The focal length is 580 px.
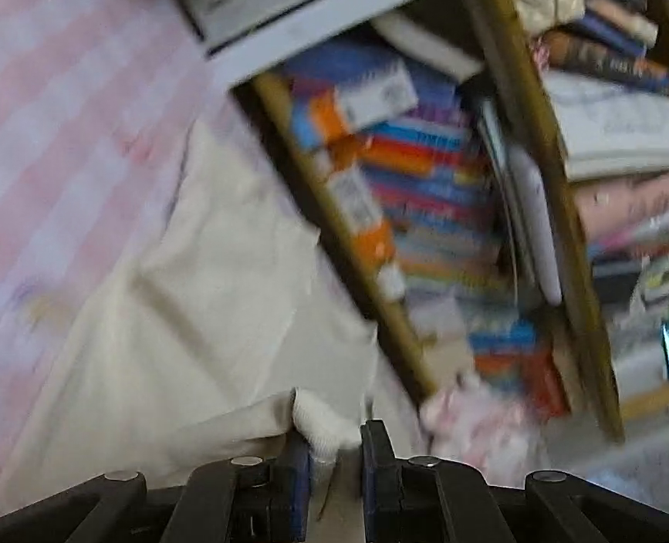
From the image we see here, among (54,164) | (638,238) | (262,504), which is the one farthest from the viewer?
(638,238)

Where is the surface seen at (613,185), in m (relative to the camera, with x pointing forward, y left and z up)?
(0.693, -0.365, 0.116)

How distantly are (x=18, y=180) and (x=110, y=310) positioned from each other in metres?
0.082

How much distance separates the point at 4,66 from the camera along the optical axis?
0.261m

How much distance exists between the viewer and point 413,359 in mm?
850

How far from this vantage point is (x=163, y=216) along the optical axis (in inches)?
14.89

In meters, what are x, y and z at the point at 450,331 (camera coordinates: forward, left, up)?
(0.883, -0.179, -0.092)

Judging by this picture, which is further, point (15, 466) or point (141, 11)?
point (141, 11)

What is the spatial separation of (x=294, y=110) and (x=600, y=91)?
0.387m

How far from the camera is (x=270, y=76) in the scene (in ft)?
2.105

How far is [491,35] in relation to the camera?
2.270ft

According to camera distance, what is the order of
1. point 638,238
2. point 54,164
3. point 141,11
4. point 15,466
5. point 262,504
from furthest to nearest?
point 638,238 → point 141,11 → point 54,164 → point 15,466 → point 262,504

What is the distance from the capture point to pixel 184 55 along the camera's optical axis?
521 mm

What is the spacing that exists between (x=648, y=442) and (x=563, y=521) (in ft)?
3.613

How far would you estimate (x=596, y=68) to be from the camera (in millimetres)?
655

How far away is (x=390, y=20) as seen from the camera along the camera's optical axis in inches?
23.62

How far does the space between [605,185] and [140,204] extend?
59.3 centimetres

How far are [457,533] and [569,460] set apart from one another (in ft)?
3.610

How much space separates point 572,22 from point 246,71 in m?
0.399

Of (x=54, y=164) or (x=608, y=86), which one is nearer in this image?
(x=54, y=164)

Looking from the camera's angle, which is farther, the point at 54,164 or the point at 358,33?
the point at 358,33

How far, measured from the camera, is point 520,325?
92.3 cm

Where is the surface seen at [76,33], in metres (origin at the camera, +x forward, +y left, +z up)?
(0.345, 0.176, 0.164)
